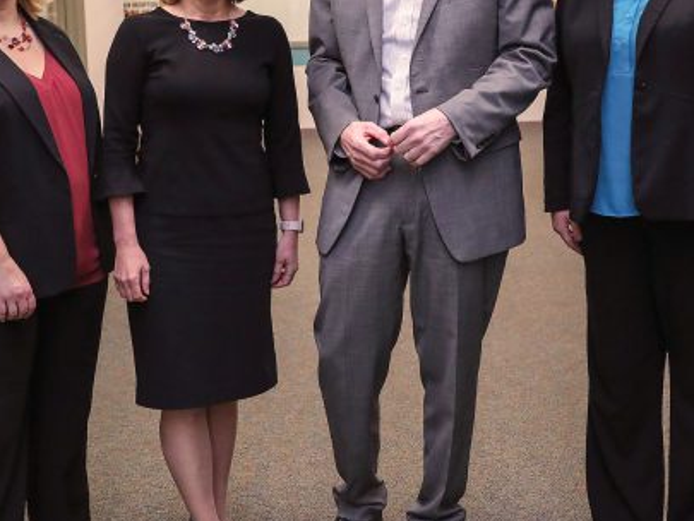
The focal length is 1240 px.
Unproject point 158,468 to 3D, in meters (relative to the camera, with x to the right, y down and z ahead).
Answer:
(-0.54, 0.60, 3.68)

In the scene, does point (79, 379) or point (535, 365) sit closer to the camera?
point (79, 379)

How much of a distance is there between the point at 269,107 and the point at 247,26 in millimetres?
180

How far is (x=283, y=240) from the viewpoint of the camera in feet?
9.29

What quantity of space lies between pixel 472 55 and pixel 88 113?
2.65 ft

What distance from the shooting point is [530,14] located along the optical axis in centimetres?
257

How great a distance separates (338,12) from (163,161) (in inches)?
19.3

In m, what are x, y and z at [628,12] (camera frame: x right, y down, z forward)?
(0.58, -0.51, 2.50)

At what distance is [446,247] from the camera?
2611 mm

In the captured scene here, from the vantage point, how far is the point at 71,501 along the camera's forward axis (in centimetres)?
284

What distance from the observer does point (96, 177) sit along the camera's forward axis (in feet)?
8.61

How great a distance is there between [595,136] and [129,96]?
0.96m

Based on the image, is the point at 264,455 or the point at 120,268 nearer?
the point at 120,268

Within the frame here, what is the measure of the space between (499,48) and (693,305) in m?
0.68

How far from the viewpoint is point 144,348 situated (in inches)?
105

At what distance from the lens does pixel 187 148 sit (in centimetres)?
258

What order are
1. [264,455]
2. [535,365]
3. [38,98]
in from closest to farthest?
[38,98] → [264,455] → [535,365]

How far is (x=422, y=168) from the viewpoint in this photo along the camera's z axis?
2.59 meters

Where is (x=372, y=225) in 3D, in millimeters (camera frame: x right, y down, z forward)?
(55, -75, 2642)

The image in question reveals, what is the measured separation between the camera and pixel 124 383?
4.67 m

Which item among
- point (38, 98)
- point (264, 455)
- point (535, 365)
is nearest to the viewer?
point (38, 98)

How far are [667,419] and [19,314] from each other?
89.2 inches
